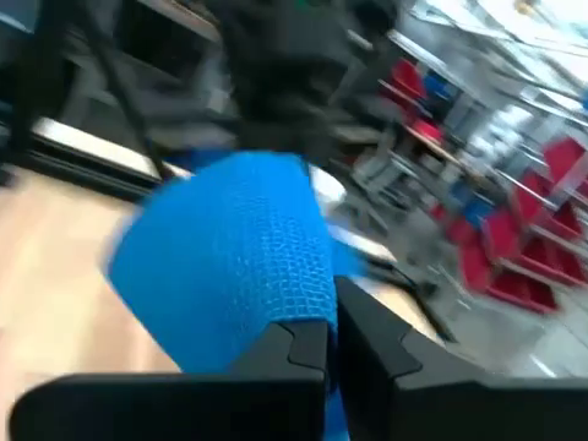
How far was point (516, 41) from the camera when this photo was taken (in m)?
4.03

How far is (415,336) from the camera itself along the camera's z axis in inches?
2.80

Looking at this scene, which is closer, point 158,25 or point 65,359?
point 65,359

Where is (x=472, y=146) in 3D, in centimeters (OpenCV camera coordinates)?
(150.4, -62.6, 335.2)

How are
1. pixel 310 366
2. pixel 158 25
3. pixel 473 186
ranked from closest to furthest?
pixel 310 366
pixel 158 25
pixel 473 186

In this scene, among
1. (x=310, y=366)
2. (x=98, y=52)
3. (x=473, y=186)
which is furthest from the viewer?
(x=473, y=186)

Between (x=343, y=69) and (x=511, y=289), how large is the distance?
11.145 feet

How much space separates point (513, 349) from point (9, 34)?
3905 mm

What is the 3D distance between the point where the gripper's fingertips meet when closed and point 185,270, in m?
0.04

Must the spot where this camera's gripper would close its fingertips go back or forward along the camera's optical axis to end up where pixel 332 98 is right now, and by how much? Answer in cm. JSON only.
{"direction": "forward", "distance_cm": 16.5}

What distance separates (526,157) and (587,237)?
766 millimetres

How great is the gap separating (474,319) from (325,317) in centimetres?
359.6

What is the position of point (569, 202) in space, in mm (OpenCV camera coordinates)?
(1937, -125, 2785)

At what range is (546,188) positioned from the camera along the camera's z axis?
2801 millimetres

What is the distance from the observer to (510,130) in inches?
124.33

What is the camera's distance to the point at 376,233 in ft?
12.29

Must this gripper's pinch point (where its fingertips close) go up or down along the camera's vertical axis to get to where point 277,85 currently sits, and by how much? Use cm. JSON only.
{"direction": "up", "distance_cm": 10.7}

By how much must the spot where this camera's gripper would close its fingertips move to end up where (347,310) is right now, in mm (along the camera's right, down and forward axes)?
(1, 0, -26)

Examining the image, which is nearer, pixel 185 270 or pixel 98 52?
pixel 185 270

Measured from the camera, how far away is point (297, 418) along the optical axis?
36 mm

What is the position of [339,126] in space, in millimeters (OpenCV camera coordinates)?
(32, -65, 278)

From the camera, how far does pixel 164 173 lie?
584 mm

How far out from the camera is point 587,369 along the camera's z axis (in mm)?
3285

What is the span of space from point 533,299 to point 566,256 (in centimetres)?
42.6

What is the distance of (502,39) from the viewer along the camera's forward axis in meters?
4.12

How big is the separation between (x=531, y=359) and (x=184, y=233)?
3792 millimetres

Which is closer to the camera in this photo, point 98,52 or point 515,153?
point 98,52
